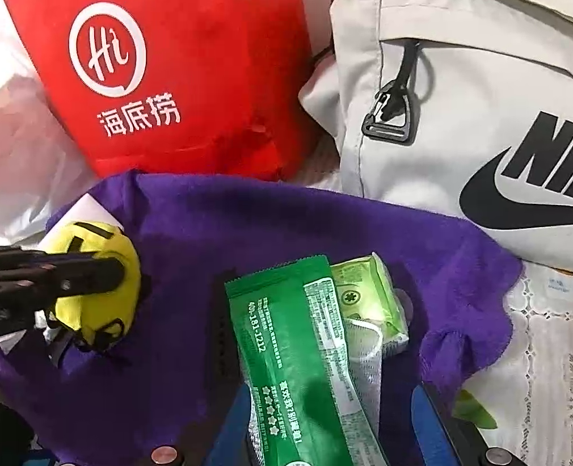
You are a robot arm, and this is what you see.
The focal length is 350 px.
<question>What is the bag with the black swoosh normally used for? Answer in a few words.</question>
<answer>Carrying personal belongings</answer>
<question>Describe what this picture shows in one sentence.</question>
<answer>A green packet and a lighter green package lie on a purple cloth, with a yellow object to the left and a red bag and a pale Nike bag behind them.</answer>
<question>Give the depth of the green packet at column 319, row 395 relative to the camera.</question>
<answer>0.136 m.</answer>
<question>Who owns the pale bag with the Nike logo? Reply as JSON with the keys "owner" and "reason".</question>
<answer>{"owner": null, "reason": "The photo doesn't show who the bag belongs to, so I can't tell."}</answer>
